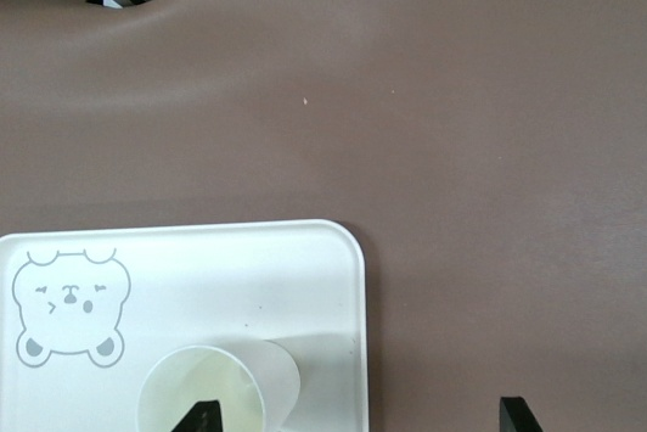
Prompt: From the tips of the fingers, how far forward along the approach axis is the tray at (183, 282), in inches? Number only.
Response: 7.3

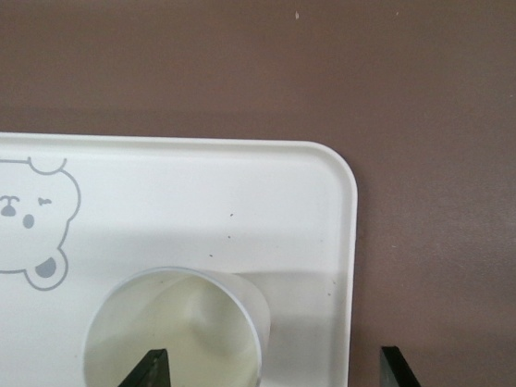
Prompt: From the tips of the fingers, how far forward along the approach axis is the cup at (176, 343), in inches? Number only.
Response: 2.0

